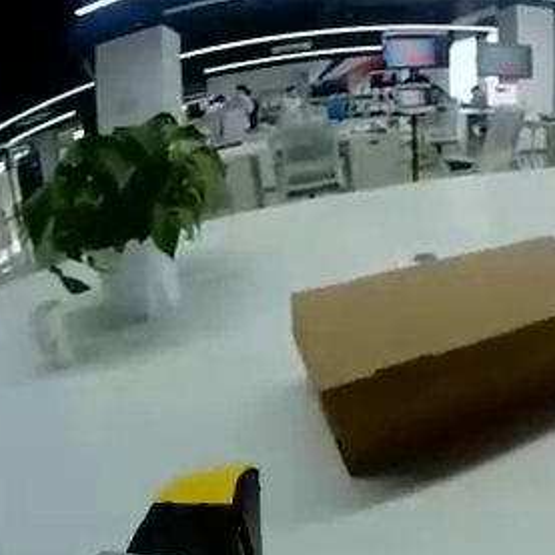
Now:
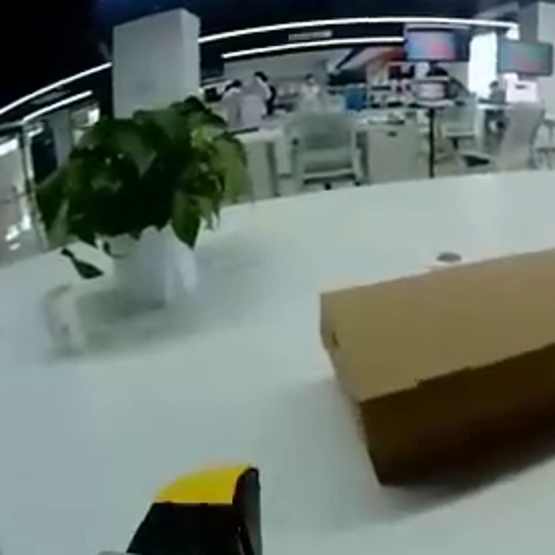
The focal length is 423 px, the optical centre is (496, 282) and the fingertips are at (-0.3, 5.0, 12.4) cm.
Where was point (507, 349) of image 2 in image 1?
[467, 337]
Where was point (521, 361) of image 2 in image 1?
[481, 348]
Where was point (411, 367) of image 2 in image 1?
[373, 358]
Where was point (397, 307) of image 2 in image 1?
[364, 303]
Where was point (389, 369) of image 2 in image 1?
[353, 361]
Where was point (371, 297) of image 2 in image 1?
[340, 295]
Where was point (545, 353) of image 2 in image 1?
[505, 340]
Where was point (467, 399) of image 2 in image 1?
[432, 388]
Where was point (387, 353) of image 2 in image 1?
[352, 346]
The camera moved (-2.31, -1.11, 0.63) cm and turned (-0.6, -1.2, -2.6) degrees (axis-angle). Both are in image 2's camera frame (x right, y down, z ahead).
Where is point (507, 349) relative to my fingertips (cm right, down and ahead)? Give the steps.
In image 1: (467, 337)
Lens distortion: small
Without the rotation = (467, 337) rotated by (0.6, 1.2, 2.6) degrees = (474, 331)
Shift in x = 474 − 507 = -33 px
Pixels from centre = 474 − 496 = -22 px
Depth = (focal length × move right − pixels from centre × move ahead) ÷ shift = (423 × (-2.31) − (-22) × 0.63) ÷ (-33) = (-977.13 − (-13.86)) ÷ (-33) = -963.27 ÷ (-33) = 29.2 cm
Right of the camera = (x − centre x) × depth ÷ focal length = (507 − 496) × 29.2 ÷ 423 = 0.8 cm
Down from the camera = (y − centre y) × depth ÷ focal length = (349 − 282) × 29.2 ÷ 423 = 4.6 cm
Offset = (right, down, depth) − fingertips = (0.8, 4.6, 29.2) − (-0.3, 5.0, 12.4) = (1.1, -0.4, 16.8) cm
Is that point where the fingertips would close? no
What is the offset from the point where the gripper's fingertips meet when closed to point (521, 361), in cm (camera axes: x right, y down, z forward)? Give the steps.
In image 1: (481, 348)
Lens distortion: small
Without the rotation = (481, 348) rotated by (0.6, 1.2, 2.6) degrees = (487, 343)
Shift in x = 487 − 521 = -34 px
Pixels from centre = 487 − 496 = -9 px
Depth = (focal length × move right − pixels from centre × move ahead) ÷ shift = (423 × (-2.31) − (-9) × 0.63) ÷ (-34) = (-977.13 − (-5.67)) ÷ (-34) = -971.46 ÷ (-34) = 28.6 cm
Right of the camera = (x − centre x) × depth ÷ focal length = (521 − 496) × 28.6 ÷ 423 = 1.7 cm
Down from the camera = (y − centre y) × depth ÷ focal length = (361 − 282) × 28.6 ÷ 423 = 5.3 cm
Offset = (right, down, depth) − fingertips = (1.7, 5.3, 28.6) − (-0.3, 5.0, 12.4) = (2.0, 0.3, 16.2) cm
Is that point where the fingertips would close? no
